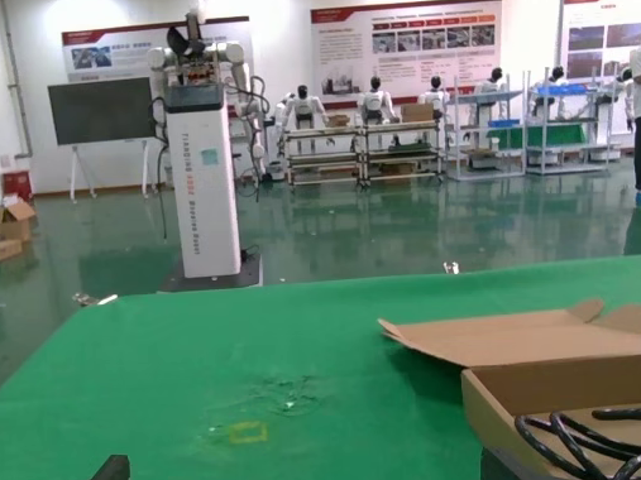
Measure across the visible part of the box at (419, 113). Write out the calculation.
Real size ≈ 38.6 cm
Endpoints: (401, 113), (434, 113)
Size in the image = 434 - 401 = 33 px
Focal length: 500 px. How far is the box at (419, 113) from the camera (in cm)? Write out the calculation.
Depth = focal length × real size / size in the image = 500 × 38.6 / 33 = 584.8 cm
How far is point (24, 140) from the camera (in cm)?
706.1
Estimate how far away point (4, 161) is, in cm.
675.4
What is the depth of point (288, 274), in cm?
337.3
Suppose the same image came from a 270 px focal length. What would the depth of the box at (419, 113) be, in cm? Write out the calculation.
Depth = focal length × real size / size in the image = 270 × 38.6 / 33 = 315.8 cm
